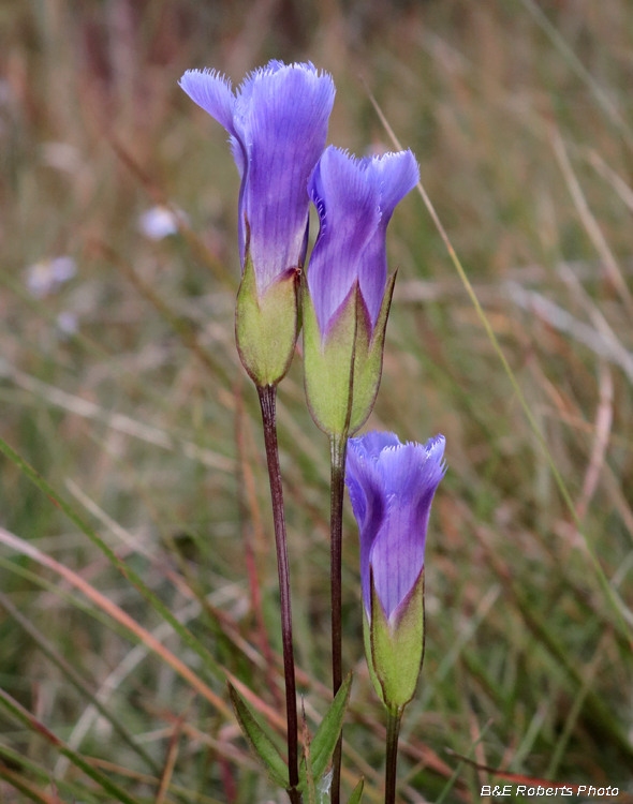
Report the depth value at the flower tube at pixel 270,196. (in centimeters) It's 15.9 cm away.
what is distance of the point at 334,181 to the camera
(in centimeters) The point at 334,181 sits about 15.6 cm away.
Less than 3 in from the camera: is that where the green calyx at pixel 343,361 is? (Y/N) N
